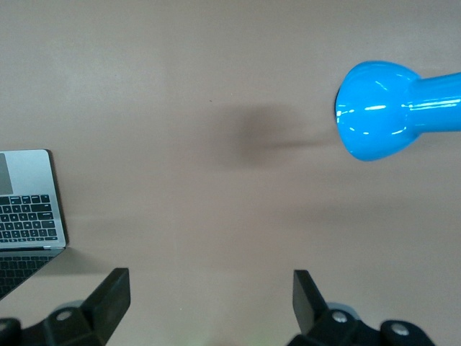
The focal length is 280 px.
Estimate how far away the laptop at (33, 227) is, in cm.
53.3
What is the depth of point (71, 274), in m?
0.62
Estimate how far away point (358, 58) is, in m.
0.53
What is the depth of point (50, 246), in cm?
59.1
